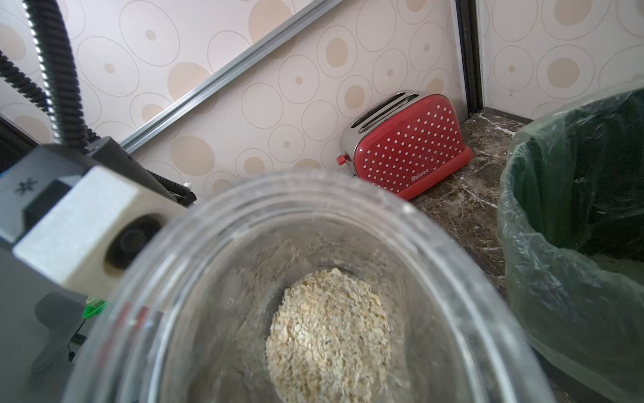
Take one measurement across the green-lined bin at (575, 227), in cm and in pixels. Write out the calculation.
True size ≈ 21.1 cm
Edges: (570, 103), (570, 376)
Size in the image = 376 − 103 = 273 px
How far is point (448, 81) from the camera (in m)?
0.659
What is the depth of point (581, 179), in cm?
24.0
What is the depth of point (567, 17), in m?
0.411
